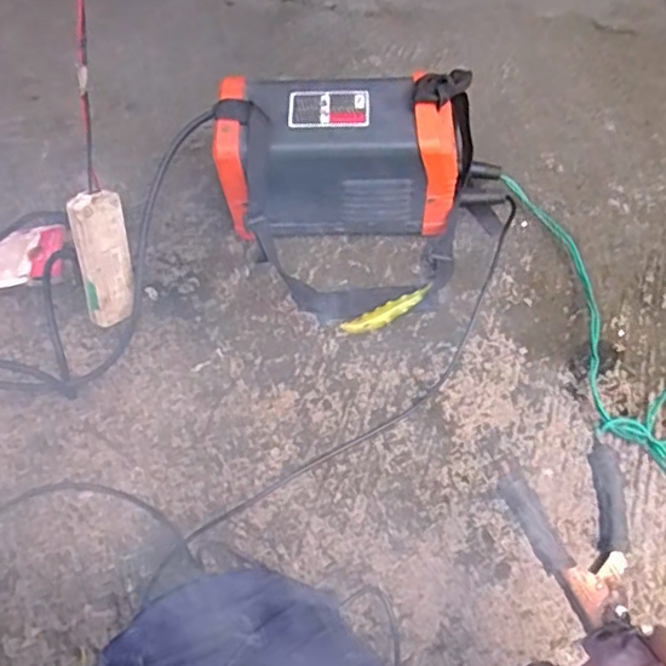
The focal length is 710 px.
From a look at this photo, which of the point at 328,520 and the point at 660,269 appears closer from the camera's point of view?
the point at 328,520

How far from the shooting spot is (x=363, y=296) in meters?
0.813

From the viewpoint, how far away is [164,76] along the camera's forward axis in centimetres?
103.8

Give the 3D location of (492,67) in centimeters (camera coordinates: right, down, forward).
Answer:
(22.4, -37.3, 99.8)

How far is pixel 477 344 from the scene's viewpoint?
0.779m

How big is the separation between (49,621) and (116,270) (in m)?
0.345

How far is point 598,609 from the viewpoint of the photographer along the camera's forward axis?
49.2 centimetres

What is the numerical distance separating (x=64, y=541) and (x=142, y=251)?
0.346 meters

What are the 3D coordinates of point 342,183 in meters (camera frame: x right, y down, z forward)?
(0.010, -0.160, 0.762)

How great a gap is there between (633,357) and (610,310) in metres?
0.061

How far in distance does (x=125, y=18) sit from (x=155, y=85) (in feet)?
0.396

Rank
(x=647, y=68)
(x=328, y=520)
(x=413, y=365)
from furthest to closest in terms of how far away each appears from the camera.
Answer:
(x=647, y=68), (x=413, y=365), (x=328, y=520)

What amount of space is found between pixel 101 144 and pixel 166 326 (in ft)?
1.059

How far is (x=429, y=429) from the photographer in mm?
732

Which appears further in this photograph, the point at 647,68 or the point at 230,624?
the point at 647,68

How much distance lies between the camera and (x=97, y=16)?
1.031 metres

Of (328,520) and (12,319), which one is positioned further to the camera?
(12,319)

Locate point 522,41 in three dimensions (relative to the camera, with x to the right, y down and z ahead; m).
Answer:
(0.280, -0.430, 1.049)

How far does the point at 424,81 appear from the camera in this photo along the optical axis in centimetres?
71.2

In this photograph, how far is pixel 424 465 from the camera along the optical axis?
715mm

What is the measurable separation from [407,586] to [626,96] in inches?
28.49

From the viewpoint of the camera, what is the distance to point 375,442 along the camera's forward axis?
727mm

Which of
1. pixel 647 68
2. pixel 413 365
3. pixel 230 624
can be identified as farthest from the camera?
pixel 647 68
